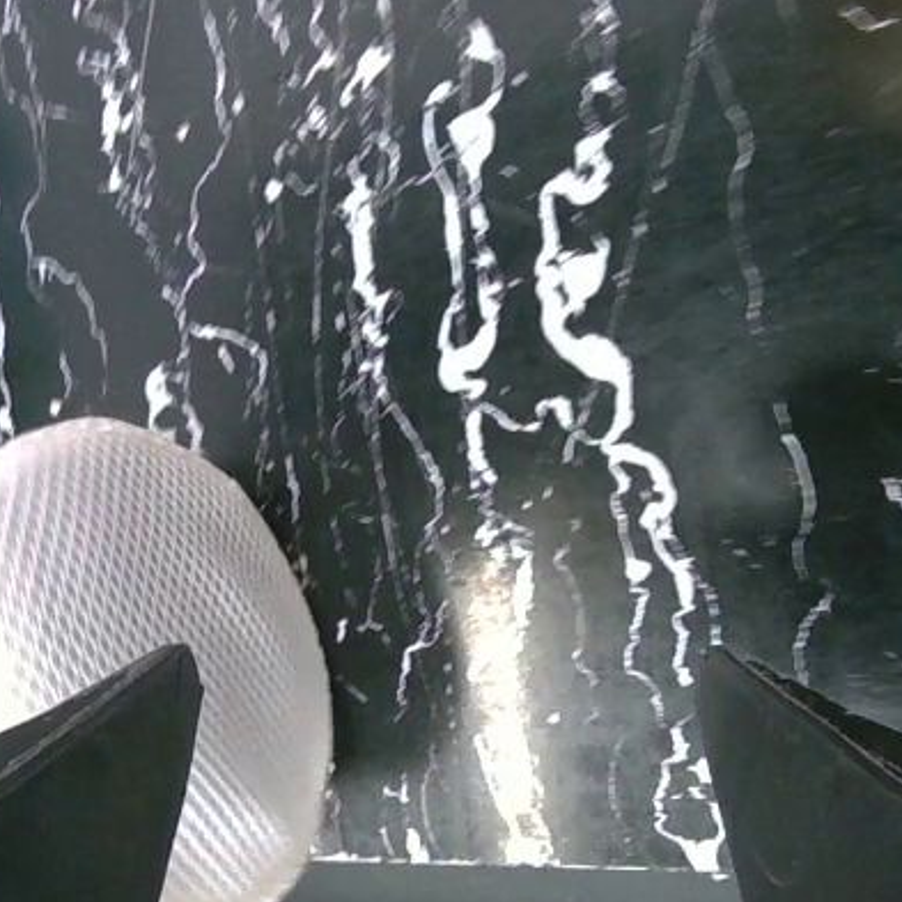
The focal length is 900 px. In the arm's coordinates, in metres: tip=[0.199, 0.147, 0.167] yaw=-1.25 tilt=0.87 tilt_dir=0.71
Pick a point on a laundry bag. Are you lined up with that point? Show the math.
Laundry bag: pixel (56, 613)
Going straight down, the gripper lands at: (646, 570)
Offset right in the picture ≈ -0.131 m
Offset up in the picture ≈ -0.005 m
Picture right, in the arm's axes = (cos(yaw), sin(yaw)) = (cos(-1.25), sin(-1.25)) = (0.315, -0.949)
Picture up, in the arm's axes = (-sin(yaw), cos(yaw)) = (0.949, 0.315)
Move = offset right × picture right + offset up × picture up = -0.131 × (0.315, -0.949) + (-0.005) × (0.949, 0.315) = (-0.046, 0.123) m
New position = tip + move = (0.199, 0.147) + (-0.046, 0.123) = (0.153, 0.270) m
Distance to move = √((-0.046)² + 0.123²) = 0.131 m
Lined up (within 0.02 m)? 0.131 ≥ 0.02, so no
